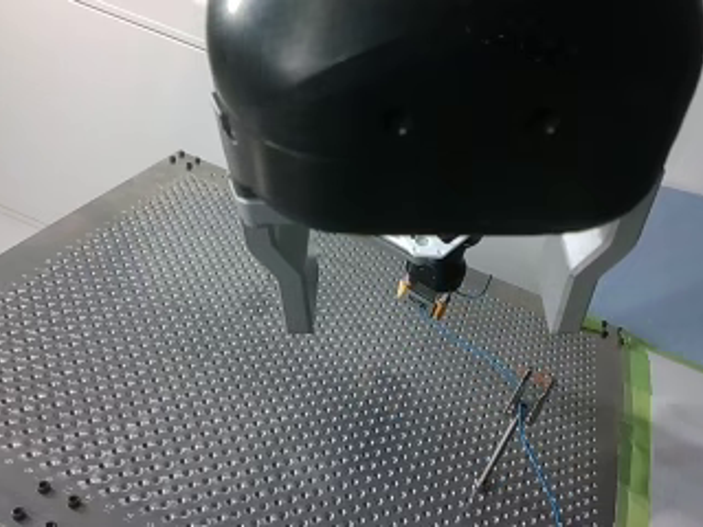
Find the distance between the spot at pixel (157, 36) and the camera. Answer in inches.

It's roughly 63.1 inches from the lens.

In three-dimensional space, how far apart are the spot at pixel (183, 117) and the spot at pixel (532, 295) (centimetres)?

Just about 101.5 centimetres.

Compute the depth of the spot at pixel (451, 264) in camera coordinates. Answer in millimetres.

785 millimetres, roughly.

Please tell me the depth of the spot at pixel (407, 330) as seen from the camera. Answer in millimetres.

Its depth is about 925 millimetres.

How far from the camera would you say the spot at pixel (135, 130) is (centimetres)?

Depth: 174.6 centimetres.

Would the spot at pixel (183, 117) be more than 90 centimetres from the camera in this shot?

yes

